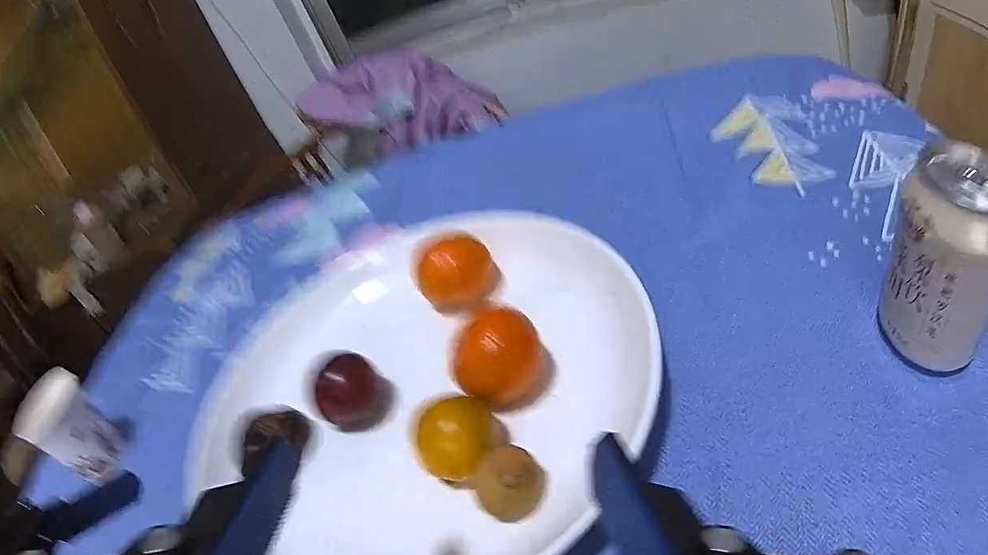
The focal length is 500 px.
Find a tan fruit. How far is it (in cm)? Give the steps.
Pixel: (508, 482)
Opposite edges: (483, 509), (534, 458)
Apparent size = √((534 − 483)² + (509 − 458)²) = 72 px
Actual size ≈ 2.8 cm
Distance from the camera = focal length × actual size ÷ apparent size = 500 × 2.8 ÷ 72 = 19.4 cm
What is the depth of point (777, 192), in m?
0.27
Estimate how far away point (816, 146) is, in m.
0.28
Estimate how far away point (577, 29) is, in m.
1.08
